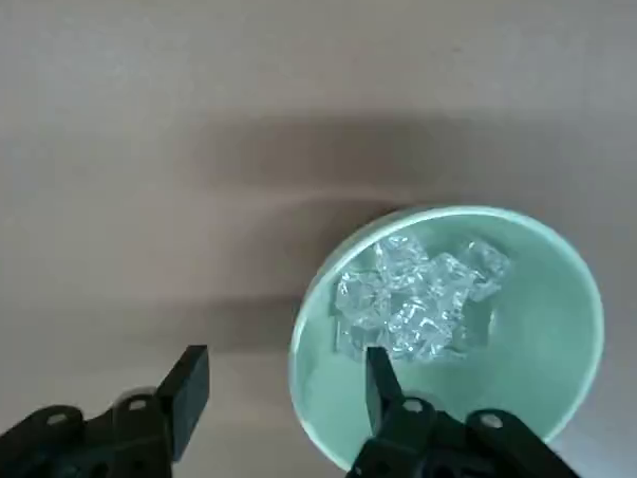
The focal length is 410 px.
To point right at the small green bowl at <541, 330>, I need to shift 10.4 centimetres right and 0.7 centimetres up.
In the pointing direction, the distance still to close between the jaws and the small green bowl at <541, 330> is 1.5 centimetres.
